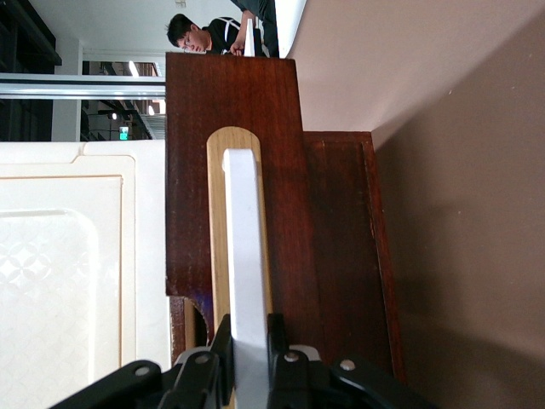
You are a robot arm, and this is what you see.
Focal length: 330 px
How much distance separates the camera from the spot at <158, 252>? Approx. 11.5 inches
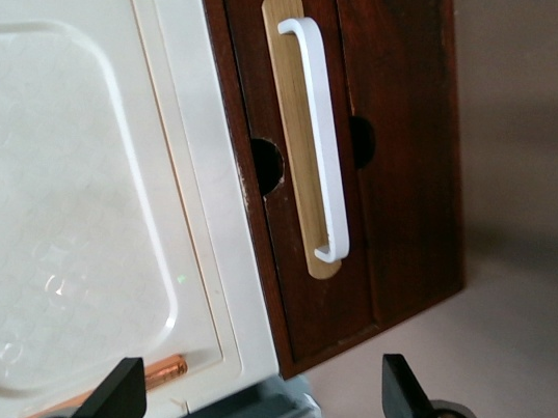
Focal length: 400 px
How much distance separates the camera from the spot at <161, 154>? Approx. 9.8 inches
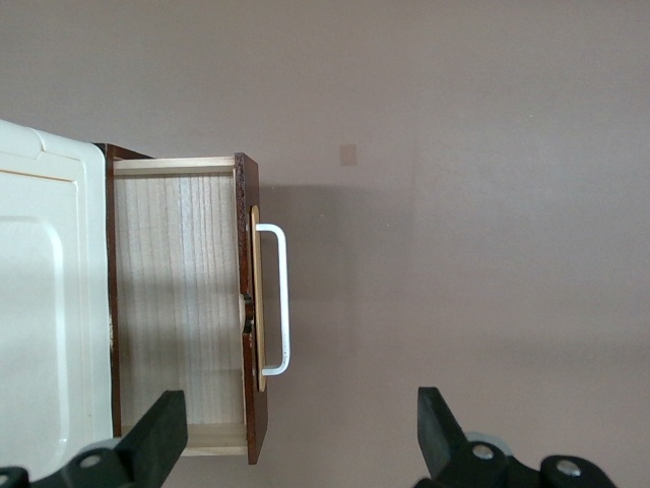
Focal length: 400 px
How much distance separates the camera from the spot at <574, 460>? Approx. 3.8 inches
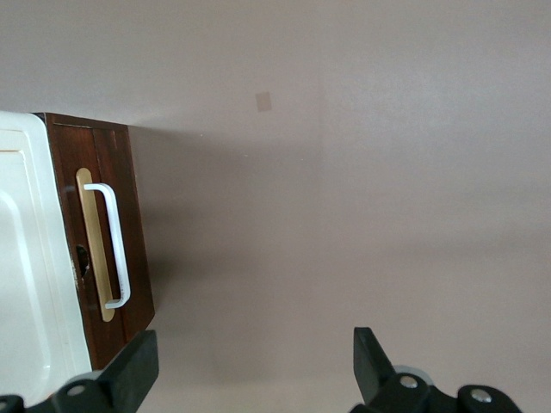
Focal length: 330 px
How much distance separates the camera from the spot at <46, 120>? Approx. 14.1 inches
